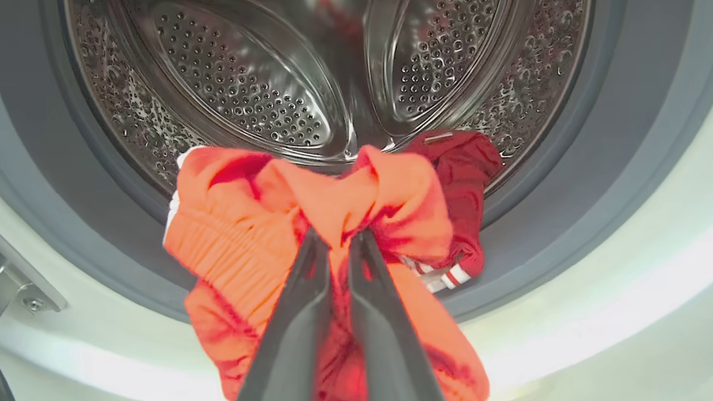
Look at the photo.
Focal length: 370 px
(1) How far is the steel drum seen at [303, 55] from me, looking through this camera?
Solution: 45.9 cm
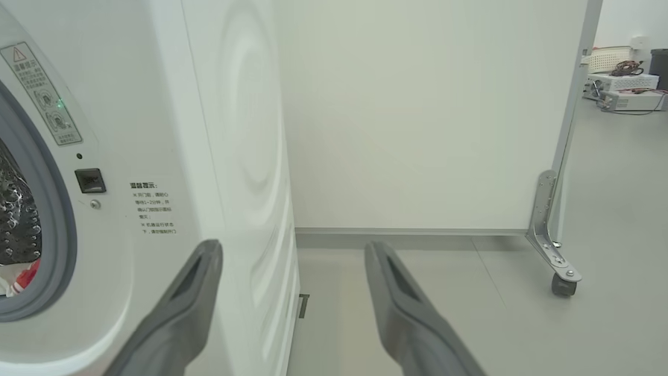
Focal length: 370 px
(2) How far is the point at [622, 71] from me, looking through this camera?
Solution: 319.6 cm
